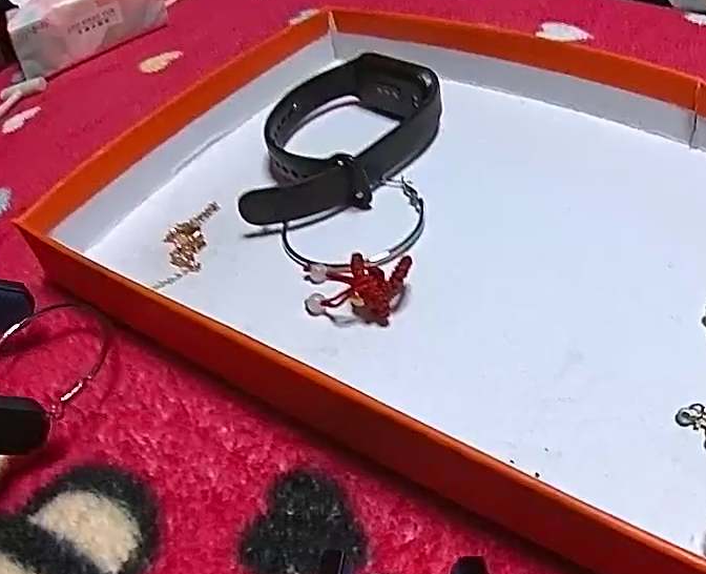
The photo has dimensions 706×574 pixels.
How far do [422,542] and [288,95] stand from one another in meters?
0.163

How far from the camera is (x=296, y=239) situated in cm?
18.9

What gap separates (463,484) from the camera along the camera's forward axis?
4.38 inches

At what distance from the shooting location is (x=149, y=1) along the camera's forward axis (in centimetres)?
38.1

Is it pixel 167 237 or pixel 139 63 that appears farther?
pixel 139 63

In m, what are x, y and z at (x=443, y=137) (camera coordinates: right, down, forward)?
(0.030, -0.052, 0.217)

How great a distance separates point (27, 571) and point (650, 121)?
230 millimetres

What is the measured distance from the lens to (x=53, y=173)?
26.3 cm

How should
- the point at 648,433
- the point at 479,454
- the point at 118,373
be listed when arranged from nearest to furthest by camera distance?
the point at 479,454
the point at 648,433
the point at 118,373

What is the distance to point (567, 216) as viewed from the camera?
0.588 feet

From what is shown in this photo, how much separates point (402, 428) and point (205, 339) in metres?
0.052

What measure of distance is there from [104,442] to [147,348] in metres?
0.030

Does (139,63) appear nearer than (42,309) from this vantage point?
No

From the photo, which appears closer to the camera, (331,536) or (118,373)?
(331,536)

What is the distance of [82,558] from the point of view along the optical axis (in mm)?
124

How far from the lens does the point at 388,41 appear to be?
257mm

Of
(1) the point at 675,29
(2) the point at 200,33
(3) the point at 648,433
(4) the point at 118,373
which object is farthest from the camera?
(2) the point at 200,33

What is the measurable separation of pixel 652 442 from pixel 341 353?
75 mm

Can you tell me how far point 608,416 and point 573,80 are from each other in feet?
0.451

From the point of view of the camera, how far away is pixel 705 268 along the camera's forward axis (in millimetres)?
158

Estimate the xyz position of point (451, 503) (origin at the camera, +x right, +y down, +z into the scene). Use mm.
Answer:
(20, 43, 123)

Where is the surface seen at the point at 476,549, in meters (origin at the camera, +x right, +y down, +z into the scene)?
(0.024, 0.050, 0.116)

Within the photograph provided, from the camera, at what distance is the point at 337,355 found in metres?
0.155
